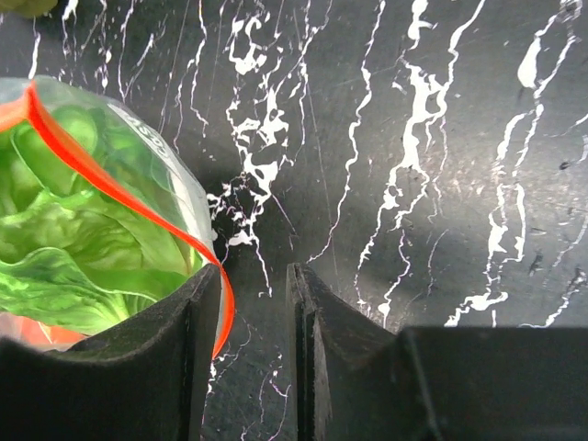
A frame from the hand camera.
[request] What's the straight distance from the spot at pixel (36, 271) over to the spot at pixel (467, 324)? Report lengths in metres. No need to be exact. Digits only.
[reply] 0.23
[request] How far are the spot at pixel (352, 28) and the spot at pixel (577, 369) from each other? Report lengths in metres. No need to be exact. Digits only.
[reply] 0.27
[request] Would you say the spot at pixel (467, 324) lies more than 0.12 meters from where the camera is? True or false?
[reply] true
